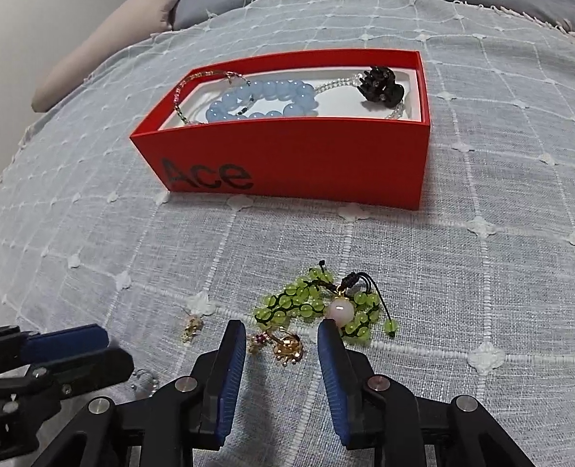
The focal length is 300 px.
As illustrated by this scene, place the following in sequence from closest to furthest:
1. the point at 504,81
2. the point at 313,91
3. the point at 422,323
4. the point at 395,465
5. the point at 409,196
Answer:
the point at 395,465 < the point at 422,323 < the point at 409,196 < the point at 313,91 < the point at 504,81

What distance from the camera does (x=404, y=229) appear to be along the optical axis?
5.81 inches

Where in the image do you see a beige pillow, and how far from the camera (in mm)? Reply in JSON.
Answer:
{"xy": [113, 35], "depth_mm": 602}

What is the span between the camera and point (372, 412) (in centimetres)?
6.9

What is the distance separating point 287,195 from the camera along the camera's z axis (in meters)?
0.178

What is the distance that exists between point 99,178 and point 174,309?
0.209 m

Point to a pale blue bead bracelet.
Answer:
[262, 100]

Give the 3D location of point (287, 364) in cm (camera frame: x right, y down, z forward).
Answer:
(0.0, 5.9, 12.5)

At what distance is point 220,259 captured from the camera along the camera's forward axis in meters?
0.168

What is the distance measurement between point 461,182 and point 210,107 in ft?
0.574

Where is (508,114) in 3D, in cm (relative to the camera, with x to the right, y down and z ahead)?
(18.1, -10.2, 18.0)

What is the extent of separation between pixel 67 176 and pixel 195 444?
0.392 metres

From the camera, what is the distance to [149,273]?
177mm

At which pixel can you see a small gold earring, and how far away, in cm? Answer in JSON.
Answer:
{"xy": [193, 328], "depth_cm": 14.8}

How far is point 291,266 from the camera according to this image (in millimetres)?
155

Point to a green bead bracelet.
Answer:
(310, 304)

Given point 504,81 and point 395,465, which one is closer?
point 395,465

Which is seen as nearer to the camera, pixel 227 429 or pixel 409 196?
pixel 227 429

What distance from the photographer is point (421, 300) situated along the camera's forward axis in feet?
0.407

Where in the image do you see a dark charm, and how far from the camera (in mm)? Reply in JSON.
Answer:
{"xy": [380, 86], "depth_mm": 150}

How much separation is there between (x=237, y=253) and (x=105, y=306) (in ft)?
0.340

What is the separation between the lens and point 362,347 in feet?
0.391
